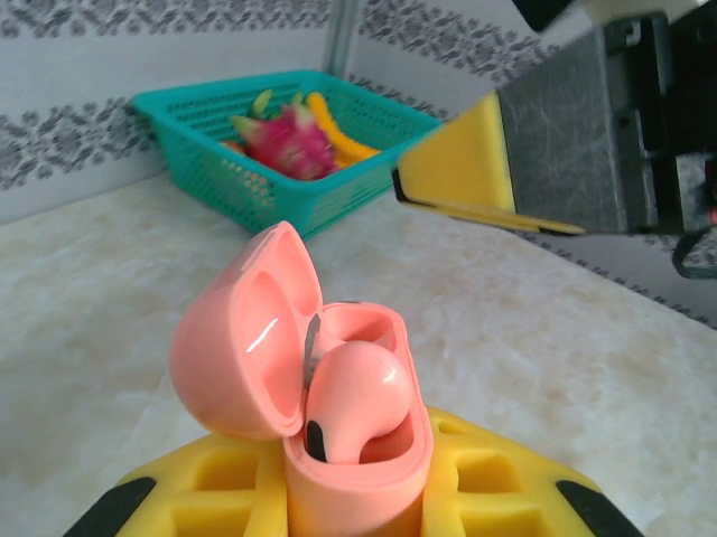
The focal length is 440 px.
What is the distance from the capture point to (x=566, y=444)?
1.205 ft

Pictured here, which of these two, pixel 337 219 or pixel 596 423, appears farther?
pixel 337 219

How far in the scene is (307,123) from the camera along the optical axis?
526 mm

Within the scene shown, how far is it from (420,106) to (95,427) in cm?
64.2

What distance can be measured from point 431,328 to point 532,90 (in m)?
0.34

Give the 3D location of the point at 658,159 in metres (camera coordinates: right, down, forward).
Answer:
(0.094, -0.035, 0.134)

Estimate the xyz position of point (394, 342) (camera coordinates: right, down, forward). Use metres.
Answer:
(0.009, 0.014, 0.088)

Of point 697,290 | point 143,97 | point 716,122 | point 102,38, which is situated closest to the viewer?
point 716,122

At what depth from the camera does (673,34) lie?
0.433ft

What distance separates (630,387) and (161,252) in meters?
0.50

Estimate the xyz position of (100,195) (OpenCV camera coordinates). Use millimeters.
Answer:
(-291, -89, 508)

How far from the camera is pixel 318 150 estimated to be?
52.4 cm

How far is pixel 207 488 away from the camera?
0.229 ft

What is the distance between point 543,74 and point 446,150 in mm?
34

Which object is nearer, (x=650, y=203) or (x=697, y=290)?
(x=650, y=203)

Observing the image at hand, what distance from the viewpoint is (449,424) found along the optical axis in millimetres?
79

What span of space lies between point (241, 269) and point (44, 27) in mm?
467

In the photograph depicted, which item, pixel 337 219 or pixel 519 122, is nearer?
pixel 519 122

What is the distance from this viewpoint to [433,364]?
16.15 inches

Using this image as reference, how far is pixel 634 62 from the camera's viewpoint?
0.14 m

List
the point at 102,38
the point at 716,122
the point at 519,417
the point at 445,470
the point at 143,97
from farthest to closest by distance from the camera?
the point at 143,97 > the point at 102,38 > the point at 519,417 > the point at 716,122 > the point at 445,470

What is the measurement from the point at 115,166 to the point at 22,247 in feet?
0.48

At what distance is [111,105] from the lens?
0.48 m
